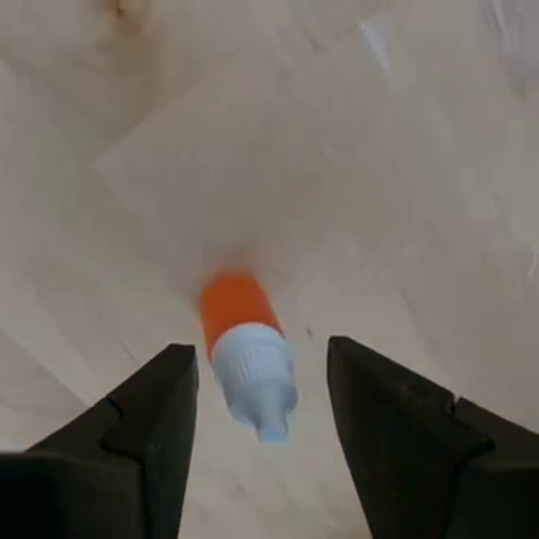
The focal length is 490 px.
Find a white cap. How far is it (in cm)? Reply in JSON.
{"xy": [255, 369], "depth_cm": 10.0}
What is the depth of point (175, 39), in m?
0.101
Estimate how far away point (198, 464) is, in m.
0.152
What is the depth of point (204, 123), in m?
0.108
